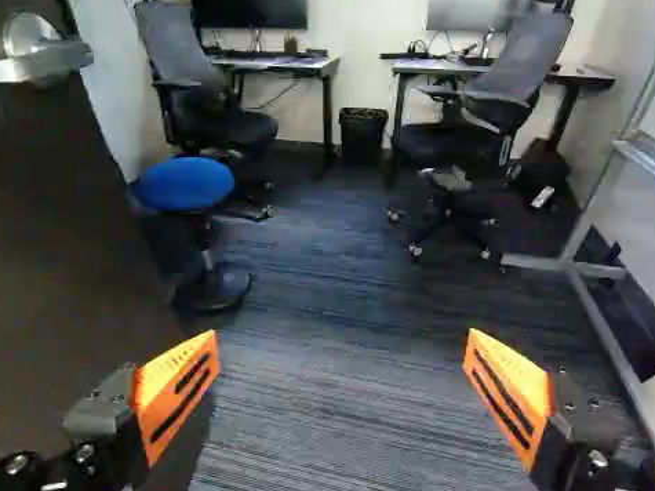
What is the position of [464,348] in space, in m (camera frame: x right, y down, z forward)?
(0.523, 0.395, 1.224)

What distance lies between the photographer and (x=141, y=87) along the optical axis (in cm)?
230.3

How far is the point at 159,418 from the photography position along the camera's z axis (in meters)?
0.13

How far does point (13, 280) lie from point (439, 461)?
41.01 inches

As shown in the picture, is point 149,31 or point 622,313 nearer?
point 622,313

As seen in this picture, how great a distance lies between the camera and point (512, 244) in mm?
1781

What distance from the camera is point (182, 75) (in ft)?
5.77

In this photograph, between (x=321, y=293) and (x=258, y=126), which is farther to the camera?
(x=258, y=126)

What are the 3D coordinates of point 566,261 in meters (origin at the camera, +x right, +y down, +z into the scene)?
(1.095, 0.073, 1.472)

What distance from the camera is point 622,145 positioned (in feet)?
3.71

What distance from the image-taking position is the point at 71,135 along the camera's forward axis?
50.9cm

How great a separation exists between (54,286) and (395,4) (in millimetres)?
2572

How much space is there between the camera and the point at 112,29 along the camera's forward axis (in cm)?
202.1

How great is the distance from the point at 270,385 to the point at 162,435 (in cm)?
106.3

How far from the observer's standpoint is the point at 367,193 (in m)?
2.29

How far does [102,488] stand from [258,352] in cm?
119.3

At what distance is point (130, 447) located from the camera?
112 mm

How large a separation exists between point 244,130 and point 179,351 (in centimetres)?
179.2

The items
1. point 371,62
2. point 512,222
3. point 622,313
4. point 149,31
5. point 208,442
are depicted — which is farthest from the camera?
point 371,62

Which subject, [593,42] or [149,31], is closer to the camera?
[149,31]

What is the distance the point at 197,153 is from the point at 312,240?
776 millimetres

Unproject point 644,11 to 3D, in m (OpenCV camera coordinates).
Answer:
(1.588, -1.172, 1.613)

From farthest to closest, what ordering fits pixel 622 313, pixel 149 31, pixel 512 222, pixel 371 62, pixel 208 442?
pixel 371 62
pixel 512 222
pixel 149 31
pixel 622 313
pixel 208 442
